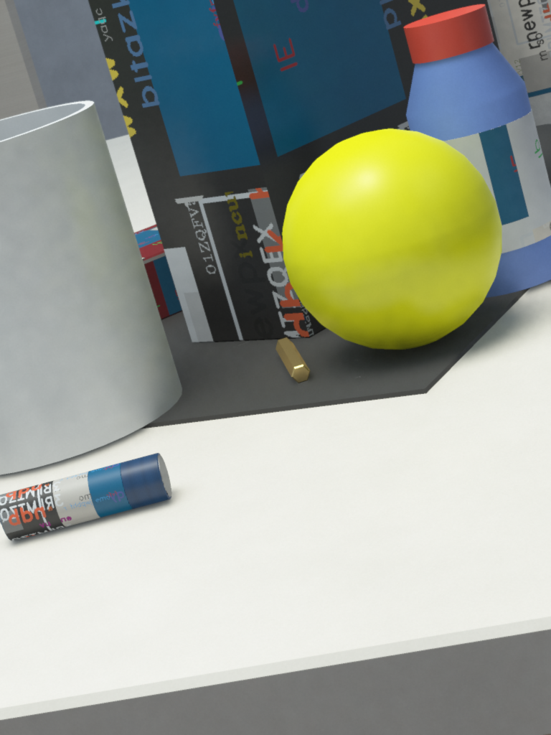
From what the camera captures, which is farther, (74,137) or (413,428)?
(74,137)

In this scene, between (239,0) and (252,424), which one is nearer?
(252,424)

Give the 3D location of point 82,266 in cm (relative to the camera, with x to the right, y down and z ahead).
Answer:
(-6.4, -3.3, 58.6)

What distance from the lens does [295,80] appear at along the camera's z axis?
653mm

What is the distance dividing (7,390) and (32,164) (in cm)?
7.5

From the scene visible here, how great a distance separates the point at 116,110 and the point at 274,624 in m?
4.38

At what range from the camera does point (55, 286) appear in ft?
1.91

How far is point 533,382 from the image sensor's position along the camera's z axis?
1.756ft

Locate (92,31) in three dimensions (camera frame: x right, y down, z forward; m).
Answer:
(-0.483, -0.885, 4.655)

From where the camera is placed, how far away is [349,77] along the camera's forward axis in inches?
26.55

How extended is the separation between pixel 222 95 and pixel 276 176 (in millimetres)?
35

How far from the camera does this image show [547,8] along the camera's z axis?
78.2 centimetres

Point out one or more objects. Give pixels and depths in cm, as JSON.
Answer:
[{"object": "bottle", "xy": [486, 130], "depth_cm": 62.1}]

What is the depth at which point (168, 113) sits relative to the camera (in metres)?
0.66

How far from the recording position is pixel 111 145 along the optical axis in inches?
57.61

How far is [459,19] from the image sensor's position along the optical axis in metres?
0.62

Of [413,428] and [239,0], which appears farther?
[239,0]

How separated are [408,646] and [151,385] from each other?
24.1 centimetres
